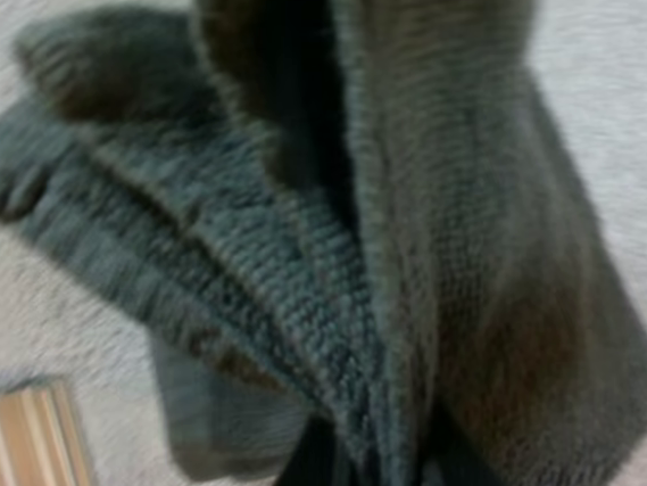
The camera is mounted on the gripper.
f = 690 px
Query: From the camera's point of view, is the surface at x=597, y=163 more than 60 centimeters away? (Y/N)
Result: N
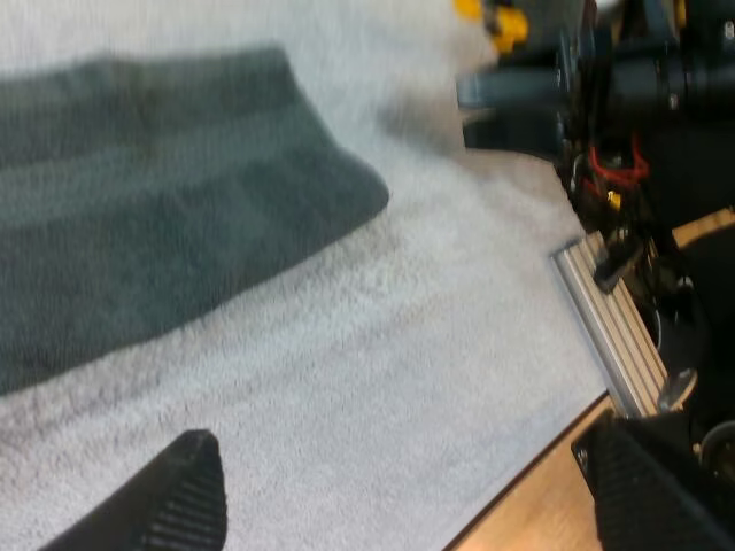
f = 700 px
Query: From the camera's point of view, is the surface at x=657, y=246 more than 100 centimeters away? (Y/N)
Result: Y
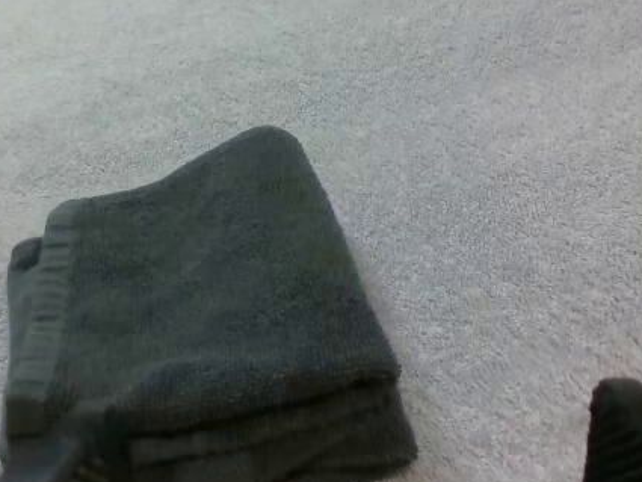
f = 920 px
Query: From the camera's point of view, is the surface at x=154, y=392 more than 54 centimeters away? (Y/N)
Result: N
